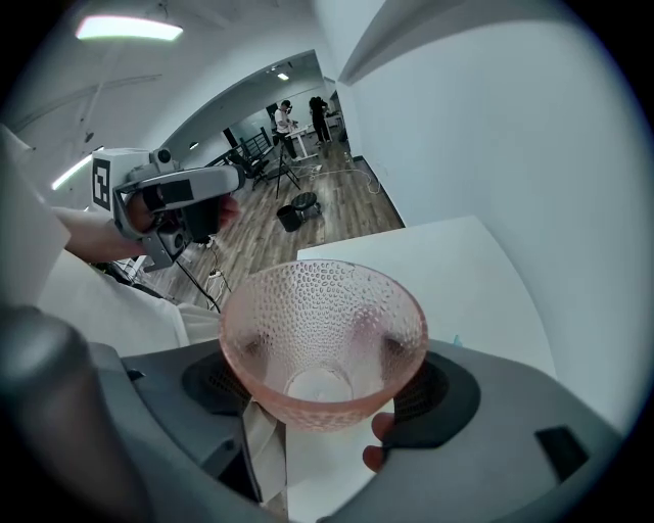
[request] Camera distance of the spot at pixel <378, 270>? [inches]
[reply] Estimated at 15.2 inches.
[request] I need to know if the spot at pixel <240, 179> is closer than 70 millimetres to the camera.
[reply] no
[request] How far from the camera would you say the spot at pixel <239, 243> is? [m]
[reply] Looks like 2.115 metres.
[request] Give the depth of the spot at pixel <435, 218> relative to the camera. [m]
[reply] About 0.754 metres from the camera.
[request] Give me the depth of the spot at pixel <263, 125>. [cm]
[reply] It's 382.4 centimetres away.
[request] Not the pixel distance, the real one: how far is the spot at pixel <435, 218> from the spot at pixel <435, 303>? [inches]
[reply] About 27.4 inches.
